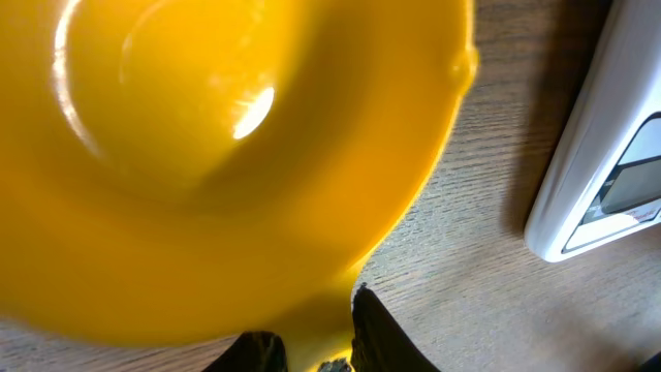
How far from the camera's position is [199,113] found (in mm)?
68

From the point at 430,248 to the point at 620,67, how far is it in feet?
0.247

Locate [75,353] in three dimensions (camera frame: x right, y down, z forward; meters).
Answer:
(-0.058, 0.038, 0.075)

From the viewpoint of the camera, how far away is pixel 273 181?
7.7cm

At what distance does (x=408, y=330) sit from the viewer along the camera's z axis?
5.14 inches

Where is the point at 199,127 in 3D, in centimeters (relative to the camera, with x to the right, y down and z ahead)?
(-2.7, -1.2, 6.9)

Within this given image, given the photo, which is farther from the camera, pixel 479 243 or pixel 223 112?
pixel 479 243

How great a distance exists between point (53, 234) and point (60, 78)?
0.091ft

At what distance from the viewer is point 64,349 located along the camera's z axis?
0.073 meters

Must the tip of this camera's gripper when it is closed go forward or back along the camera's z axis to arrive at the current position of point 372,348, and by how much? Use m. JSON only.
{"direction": "back", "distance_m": 0.022}

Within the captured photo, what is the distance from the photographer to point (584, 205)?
0.110 meters

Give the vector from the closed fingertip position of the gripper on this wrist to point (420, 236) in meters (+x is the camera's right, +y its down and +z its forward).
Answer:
(0.030, -0.018, 0.014)

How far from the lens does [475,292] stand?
140mm

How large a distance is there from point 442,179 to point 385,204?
0.028 meters

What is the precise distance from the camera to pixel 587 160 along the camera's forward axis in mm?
104

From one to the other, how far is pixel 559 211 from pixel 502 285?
0.049 metres

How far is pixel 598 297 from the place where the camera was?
211 millimetres

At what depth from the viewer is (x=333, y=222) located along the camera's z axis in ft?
0.266

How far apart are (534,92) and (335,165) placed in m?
0.072

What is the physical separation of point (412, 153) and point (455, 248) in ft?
0.182

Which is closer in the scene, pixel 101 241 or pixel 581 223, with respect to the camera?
pixel 101 241

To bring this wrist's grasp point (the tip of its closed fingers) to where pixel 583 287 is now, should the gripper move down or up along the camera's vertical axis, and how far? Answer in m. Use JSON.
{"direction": "down", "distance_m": 0.025}

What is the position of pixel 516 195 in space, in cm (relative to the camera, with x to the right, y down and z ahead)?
(6.9, 0.3, 12.3)

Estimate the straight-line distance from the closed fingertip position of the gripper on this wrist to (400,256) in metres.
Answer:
0.029

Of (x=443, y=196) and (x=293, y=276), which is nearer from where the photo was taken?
(x=293, y=276)
